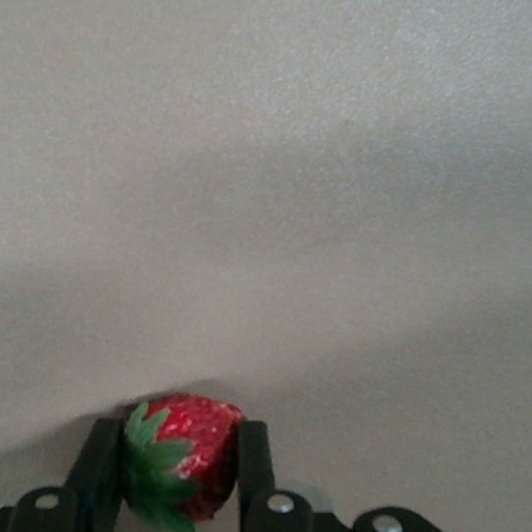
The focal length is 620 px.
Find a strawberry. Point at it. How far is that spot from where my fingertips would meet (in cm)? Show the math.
Where the fingertips would meet: pixel (178, 479), depth ≈ 16.4 cm
Strawberry: pixel (182, 456), depth ≈ 14.2 cm
Forward = object depth - fingertip depth = 14.2 - 16.4 = -2.2 cm
Right of the fingertips ≈ 0.2 cm
Down from the fingertips ≈ -1.4 cm
Distance = √(forward² + right² + down²) = √((-2.2)² + 0.2² + (-1.4)²) = 2.6 cm
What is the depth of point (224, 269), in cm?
16.2
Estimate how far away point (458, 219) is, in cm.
16.9
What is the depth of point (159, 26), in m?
0.154
